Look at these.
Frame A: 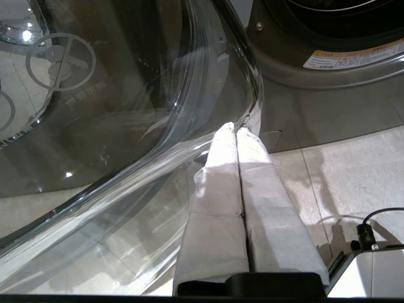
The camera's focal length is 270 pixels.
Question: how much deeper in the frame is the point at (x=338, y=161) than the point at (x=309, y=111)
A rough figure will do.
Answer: 0.18 metres

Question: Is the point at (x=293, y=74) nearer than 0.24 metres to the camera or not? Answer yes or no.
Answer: No

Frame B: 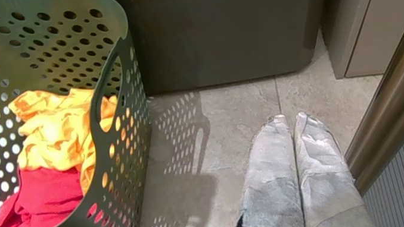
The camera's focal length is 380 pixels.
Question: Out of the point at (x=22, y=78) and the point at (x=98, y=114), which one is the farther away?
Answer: The point at (x=22, y=78)

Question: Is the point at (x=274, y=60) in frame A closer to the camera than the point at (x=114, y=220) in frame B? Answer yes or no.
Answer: Yes

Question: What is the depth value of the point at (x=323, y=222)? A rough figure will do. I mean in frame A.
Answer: 0.70 metres

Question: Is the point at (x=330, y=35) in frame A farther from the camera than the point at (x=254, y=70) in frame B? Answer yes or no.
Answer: No

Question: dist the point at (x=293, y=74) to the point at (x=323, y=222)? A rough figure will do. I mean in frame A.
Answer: 0.41 metres

